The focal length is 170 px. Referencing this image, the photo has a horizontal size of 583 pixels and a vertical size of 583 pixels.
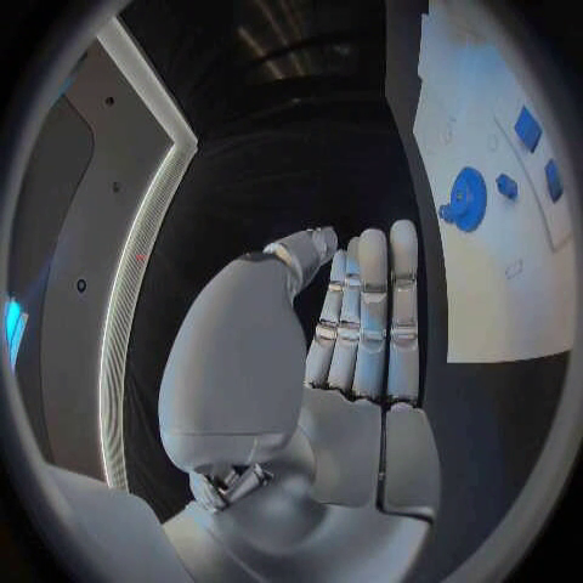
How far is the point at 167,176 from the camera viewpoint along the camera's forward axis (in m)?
0.985

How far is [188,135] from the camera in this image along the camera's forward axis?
102.6 centimetres

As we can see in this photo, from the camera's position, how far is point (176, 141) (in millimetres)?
967
